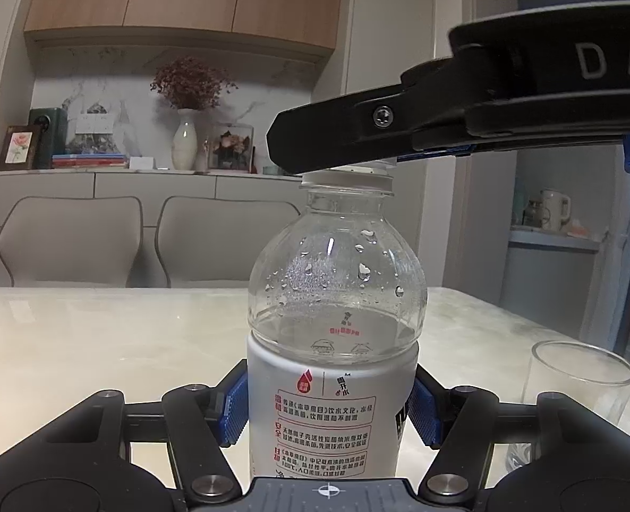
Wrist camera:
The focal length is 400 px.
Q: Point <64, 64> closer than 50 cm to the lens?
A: no
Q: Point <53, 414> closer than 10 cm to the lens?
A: no
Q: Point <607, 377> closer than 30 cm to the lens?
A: yes
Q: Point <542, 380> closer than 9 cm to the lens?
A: no
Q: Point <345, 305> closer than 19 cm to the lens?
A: yes
